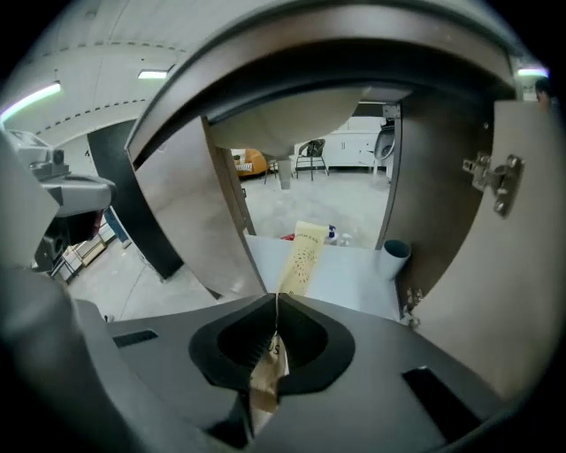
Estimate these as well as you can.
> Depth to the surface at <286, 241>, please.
about 23.8 inches
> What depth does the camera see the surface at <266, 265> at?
about 19.9 inches
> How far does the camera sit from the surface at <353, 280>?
about 15.2 inches
